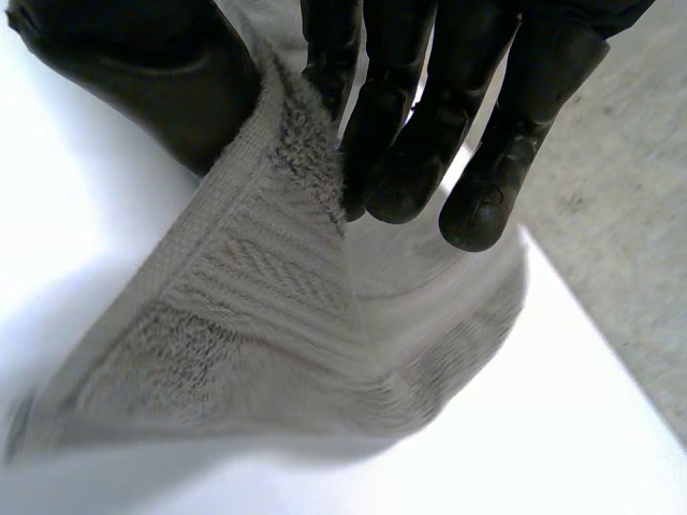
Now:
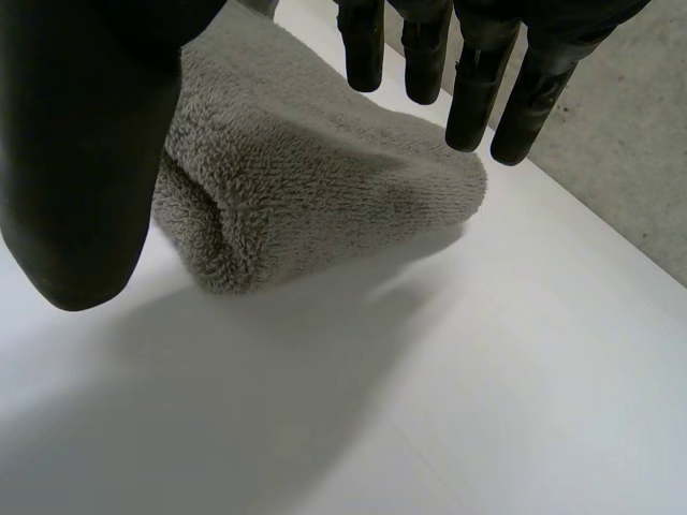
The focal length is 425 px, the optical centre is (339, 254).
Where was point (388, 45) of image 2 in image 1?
hidden
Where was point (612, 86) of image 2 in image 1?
[629, 191]
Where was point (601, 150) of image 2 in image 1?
[604, 250]
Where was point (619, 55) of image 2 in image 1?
[643, 164]
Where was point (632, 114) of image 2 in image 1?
[642, 223]
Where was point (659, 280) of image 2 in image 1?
[628, 392]
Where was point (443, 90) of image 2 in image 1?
[468, 150]
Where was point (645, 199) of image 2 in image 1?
[635, 308]
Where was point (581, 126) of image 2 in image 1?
[590, 221]
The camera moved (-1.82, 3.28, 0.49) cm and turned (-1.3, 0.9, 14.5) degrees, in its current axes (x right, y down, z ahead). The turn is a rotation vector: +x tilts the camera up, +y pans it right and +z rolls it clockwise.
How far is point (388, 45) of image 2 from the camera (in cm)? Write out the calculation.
In image 1: hidden, so can't triangulate
Depth by eye ~ 68.0 cm
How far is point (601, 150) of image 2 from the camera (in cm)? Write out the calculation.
In image 1: (604, 250)
Lens distortion: small
With the camera's turn undone = (604, 250) rotated by (1.3, -0.9, -14.5) degrees = (585, 176)
Shift in y = 176 - 150 = 26 px
Pixels from centre = 176 - 254 = -78 px
Depth = (focal length * move down - pixels from centre * move ahead) / shift = (425 * 3.28 - (-78) * 0.49) / 26 = (1394 - (-38.22)) / 26 = 1432.22 / 26 = 55.1 cm
